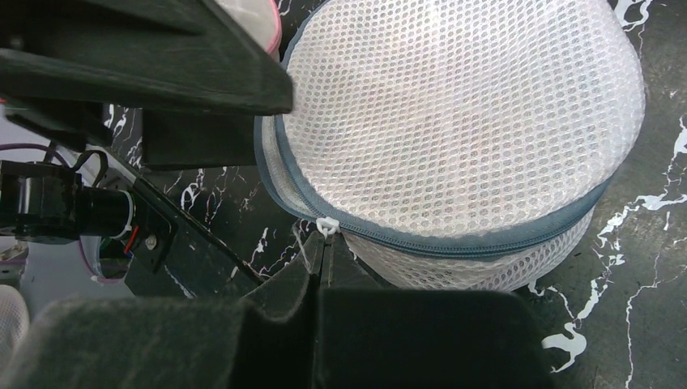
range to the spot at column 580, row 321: 21.7 cm
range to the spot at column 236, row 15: 32.0 cm
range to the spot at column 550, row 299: 22.6 cm
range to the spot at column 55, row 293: 56.2 cm
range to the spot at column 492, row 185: 13.1 cm
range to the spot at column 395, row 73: 16.9 cm
